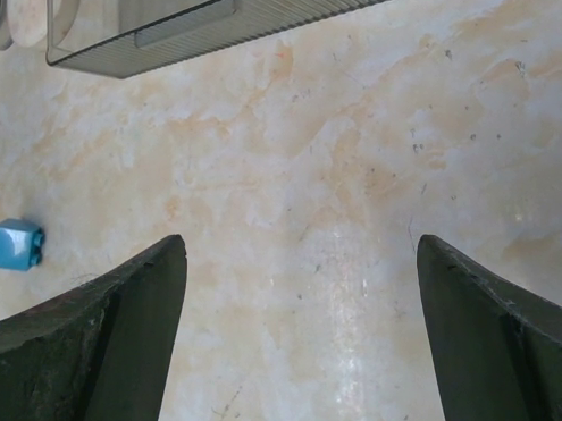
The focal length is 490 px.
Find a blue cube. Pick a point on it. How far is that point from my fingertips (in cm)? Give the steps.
Where the fingertips would meet: pixel (301, 244), depth ≈ 14.9 cm
Blue cube: pixel (15, 253), depth ≈ 36.5 cm
Ahead = object depth − fingertip depth = 36.5 − 14.9 = 21.6 cm
Right of the fingertips ≈ -22.1 cm
Down from the fingertips ≈ 3.7 cm
Distance = √(ahead² + right² + down²) = √(21.6² + (-22.1)² + 3.7²) = 31.1 cm
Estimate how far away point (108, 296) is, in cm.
9.4
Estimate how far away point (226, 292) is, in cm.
26.9
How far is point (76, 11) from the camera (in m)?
0.369
